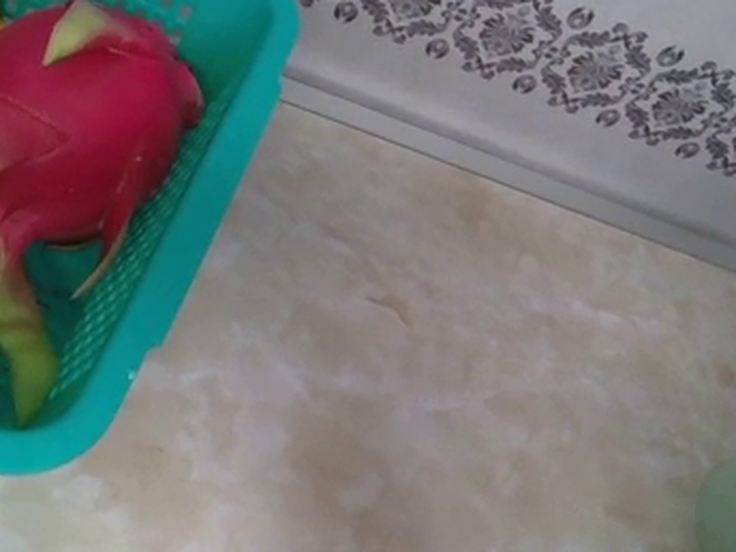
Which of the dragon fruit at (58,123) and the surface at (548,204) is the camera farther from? Farther: the surface at (548,204)
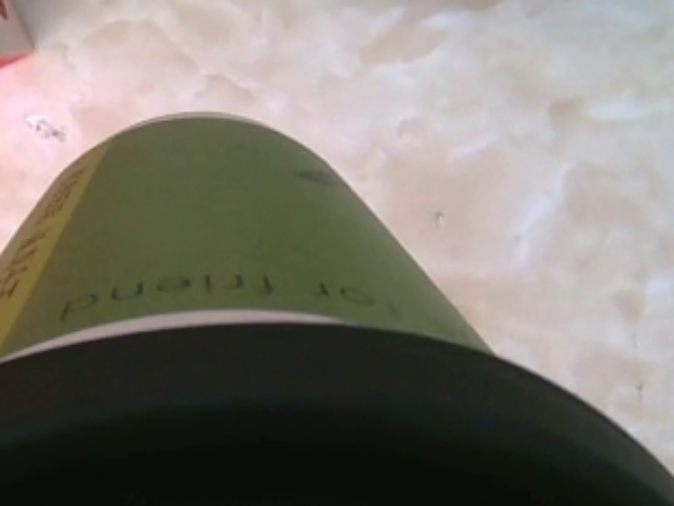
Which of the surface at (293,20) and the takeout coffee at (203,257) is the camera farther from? Farther: the surface at (293,20)
